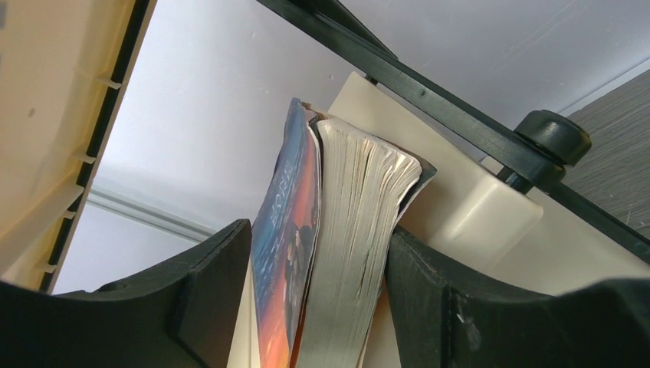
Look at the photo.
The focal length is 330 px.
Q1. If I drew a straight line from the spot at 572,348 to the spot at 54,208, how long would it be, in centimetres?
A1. The distance is about 35.7 cm.

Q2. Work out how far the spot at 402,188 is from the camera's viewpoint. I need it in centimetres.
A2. Around 12.0 cm.

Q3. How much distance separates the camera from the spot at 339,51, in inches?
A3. 6.5 in from the camera.

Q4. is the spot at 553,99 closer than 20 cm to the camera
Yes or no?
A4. no

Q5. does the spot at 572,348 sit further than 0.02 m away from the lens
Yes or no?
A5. yes

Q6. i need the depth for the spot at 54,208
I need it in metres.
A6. The camera is 0.284 m from the spot at 54,208.

